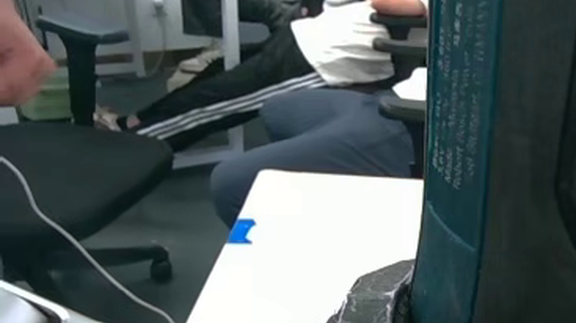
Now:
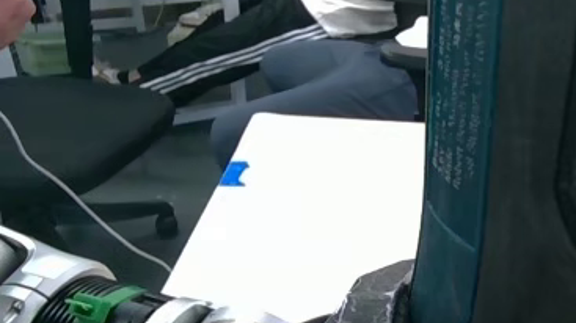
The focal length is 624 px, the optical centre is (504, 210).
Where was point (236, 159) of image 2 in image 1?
[243, 216]
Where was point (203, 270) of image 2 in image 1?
out of view
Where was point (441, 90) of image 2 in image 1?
on the gripper
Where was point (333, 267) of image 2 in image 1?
out of view
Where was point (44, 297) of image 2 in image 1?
out of view
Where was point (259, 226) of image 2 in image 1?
[266, 284]
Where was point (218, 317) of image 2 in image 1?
out of view
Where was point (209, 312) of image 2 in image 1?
out of view
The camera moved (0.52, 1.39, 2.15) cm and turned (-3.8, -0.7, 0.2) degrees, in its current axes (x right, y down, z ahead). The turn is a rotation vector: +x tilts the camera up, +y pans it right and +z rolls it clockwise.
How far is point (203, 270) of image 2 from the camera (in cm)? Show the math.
In image 1: out of view, so can't triangulate
Depth ≈ 40.7 cm
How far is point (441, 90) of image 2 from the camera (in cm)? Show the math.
In image 1: it moves with the camera, so can't triangulate
Depth ≈ 6.3 cm
